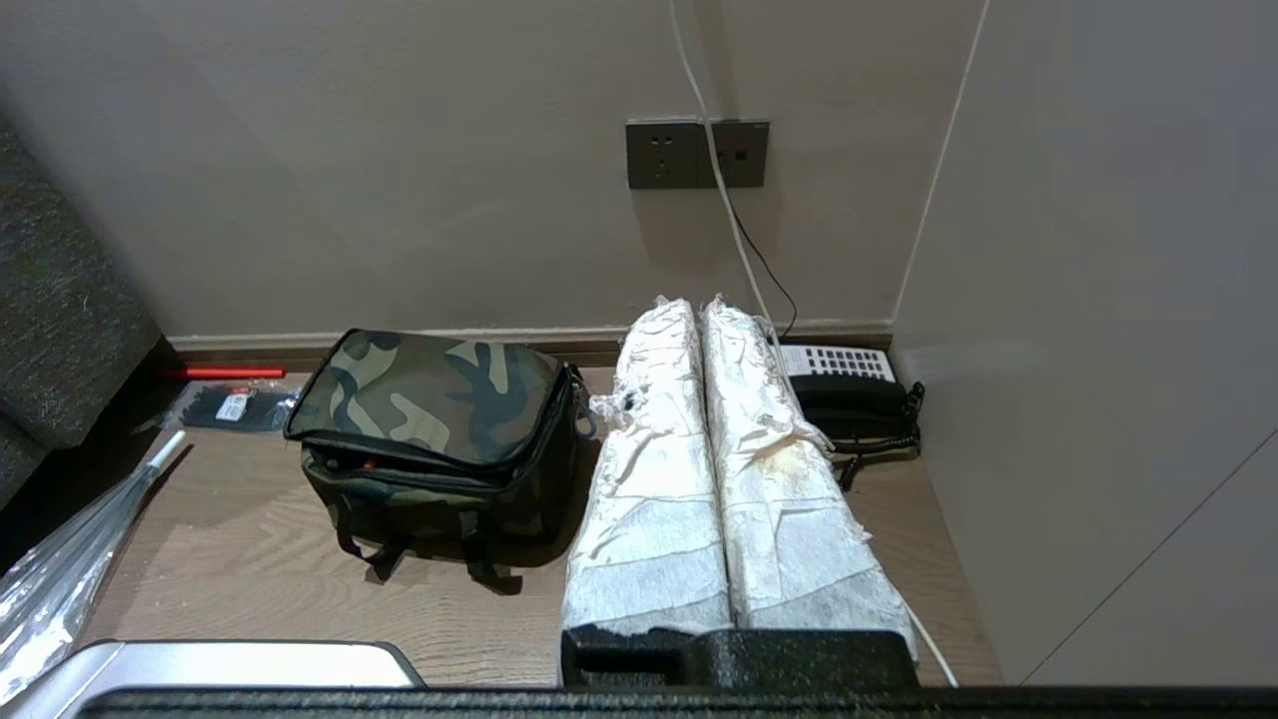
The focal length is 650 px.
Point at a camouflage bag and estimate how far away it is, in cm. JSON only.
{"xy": [432, 420], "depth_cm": 75.6}
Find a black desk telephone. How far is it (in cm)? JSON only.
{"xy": [859, 405], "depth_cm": 90.1}
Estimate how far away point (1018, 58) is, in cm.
62.5
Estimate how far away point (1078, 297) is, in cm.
54.8
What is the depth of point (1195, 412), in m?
0.427
